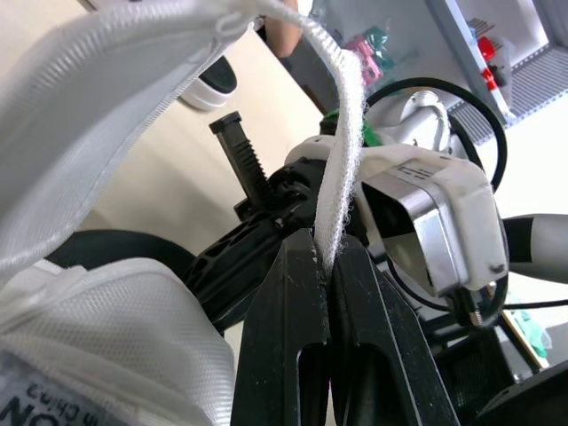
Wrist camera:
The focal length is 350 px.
**Question:** Of the spot at (52, 333) and the spot at (432, 107), which lies nearer to the camera?
**Answer:** the spot at (52, 333)

**Question:** Length of the straight line joining the spot at (52, 333) and the spot at (429, 267)? (in cm) No need to be exact.
**Answer:** 11 centimetres

**Question:** What is the distance between the camera and the spot at (456, 274)? (in cm) No need to be exact.
**Answer:** 11 centimetres

**Question:** Which is at less depth: the spot at (139, 358) or the spot at (224, 27)?
**Answer:** the spot at (224, 27)

**Question:** Give me the range from the camera to the spot at (8, 304). (in cm) No need to be exact.
**Answer:** 9 centimetres

